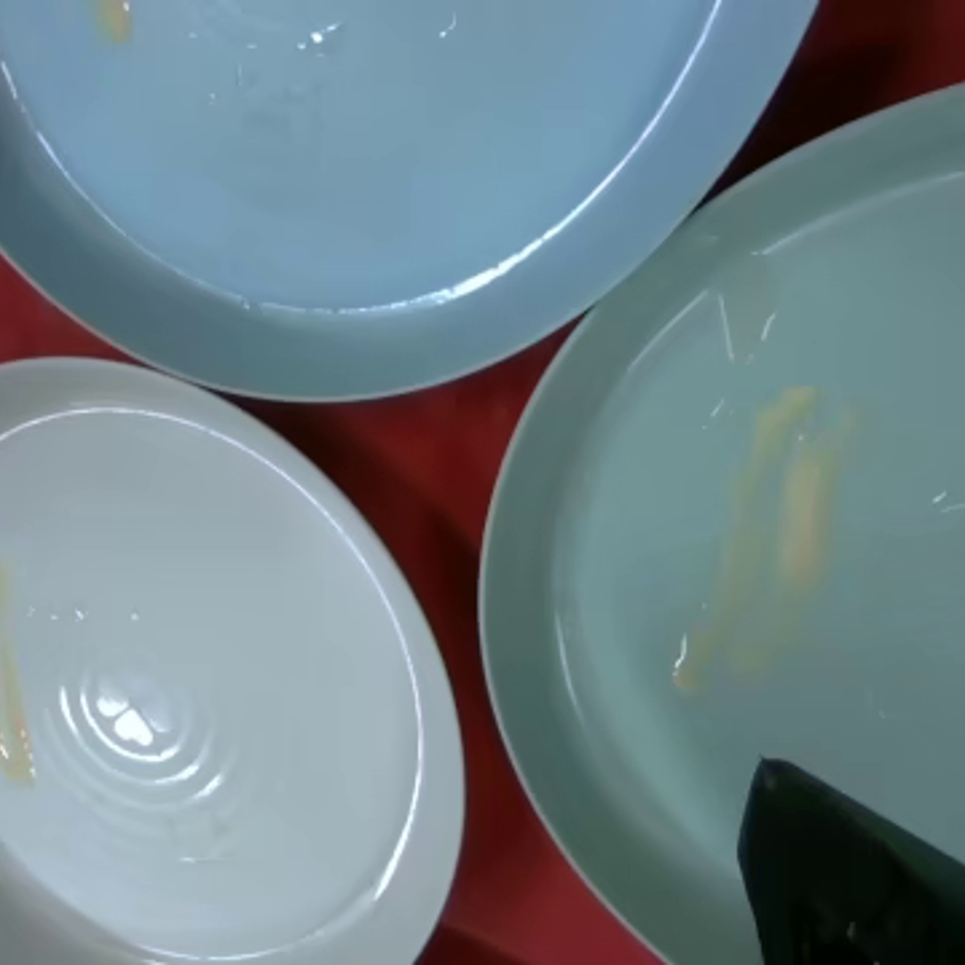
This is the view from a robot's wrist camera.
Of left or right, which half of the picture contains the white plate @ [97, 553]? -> Left
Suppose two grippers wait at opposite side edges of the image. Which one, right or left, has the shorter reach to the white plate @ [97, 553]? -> Left
